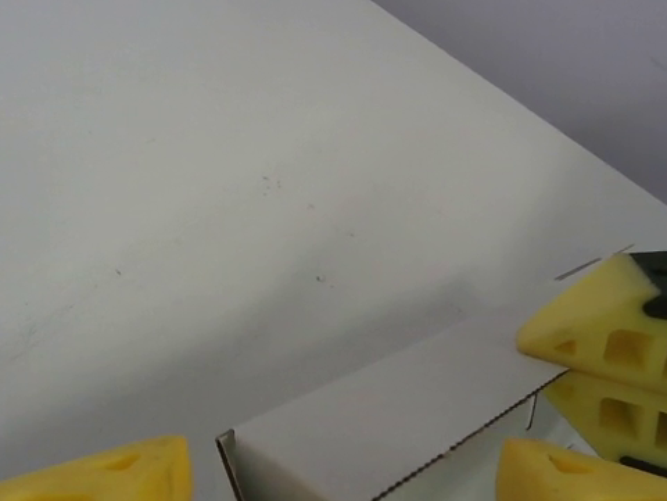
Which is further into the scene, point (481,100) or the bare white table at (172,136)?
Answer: point (481,100)
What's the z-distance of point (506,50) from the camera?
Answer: 580mm
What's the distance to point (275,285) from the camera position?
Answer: 265mm
